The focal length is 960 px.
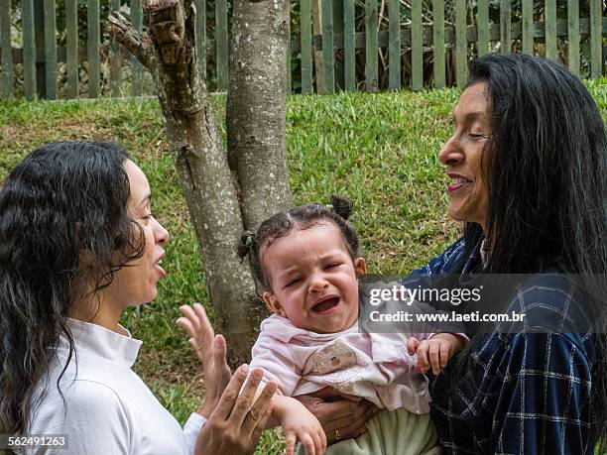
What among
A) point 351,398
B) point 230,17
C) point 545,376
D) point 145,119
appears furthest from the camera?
point 230,17

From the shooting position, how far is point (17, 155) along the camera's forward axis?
762 cm

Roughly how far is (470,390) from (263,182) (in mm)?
2988

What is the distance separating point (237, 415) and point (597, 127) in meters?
1.19

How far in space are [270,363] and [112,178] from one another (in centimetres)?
70

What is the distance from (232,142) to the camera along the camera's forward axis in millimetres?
5234

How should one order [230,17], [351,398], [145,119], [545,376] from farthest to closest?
[230,17] > [145,119] > [351,398] > [545,376]

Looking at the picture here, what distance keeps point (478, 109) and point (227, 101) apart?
9.39ft

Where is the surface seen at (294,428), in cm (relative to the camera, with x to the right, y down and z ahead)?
(-2, 50, 237)

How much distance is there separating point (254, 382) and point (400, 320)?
666 mm

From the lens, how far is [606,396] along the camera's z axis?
7.54 ft

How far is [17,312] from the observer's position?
7.27ft

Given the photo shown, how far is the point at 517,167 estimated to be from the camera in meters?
2.44

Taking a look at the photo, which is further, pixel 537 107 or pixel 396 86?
pixel 396 86

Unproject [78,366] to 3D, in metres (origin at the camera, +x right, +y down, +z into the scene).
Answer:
(-0.51, 0.31, 2.17)

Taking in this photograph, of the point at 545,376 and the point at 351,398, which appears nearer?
the point at 545,376

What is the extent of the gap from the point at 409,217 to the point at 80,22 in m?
6.26

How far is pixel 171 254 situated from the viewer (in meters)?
6.36

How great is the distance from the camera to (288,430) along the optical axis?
2.38 metres

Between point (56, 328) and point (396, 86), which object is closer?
point (56, 328)

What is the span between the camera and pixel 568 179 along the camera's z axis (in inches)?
94.0

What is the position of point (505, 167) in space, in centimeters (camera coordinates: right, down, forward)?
(52, -16, 247)

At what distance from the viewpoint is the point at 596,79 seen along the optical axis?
340 inches
